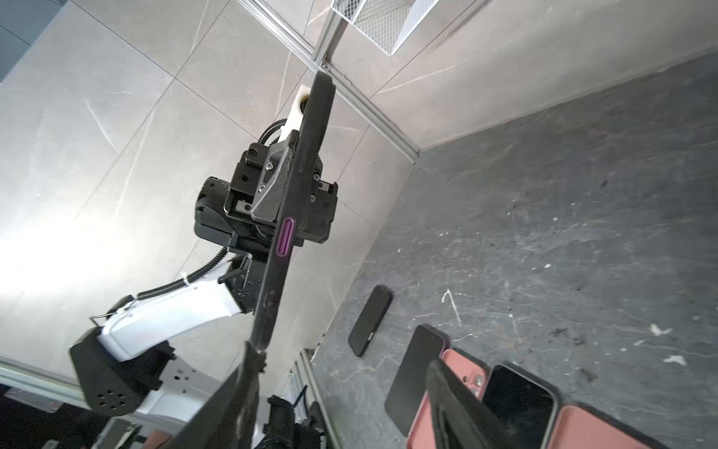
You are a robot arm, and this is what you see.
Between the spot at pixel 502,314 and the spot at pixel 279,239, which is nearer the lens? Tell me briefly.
Pretty sure it's the spot at pixel 279,239.

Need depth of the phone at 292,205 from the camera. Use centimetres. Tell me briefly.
13cm.

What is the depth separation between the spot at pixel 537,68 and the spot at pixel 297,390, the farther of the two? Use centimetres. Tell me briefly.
Around 25cm, I think.

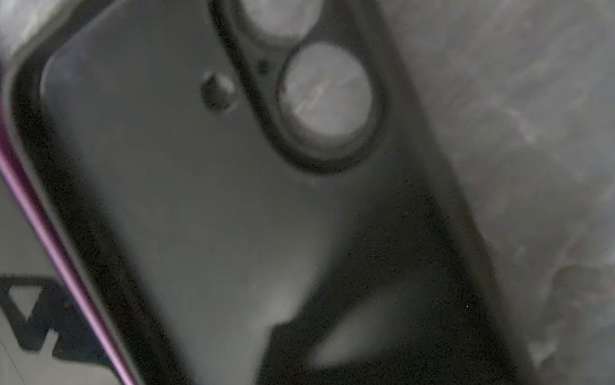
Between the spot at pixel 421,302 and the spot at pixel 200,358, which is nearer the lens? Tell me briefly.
Pretty sure it's the spot at pixel 421,302.

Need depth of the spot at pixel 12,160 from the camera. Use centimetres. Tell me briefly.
10cm.

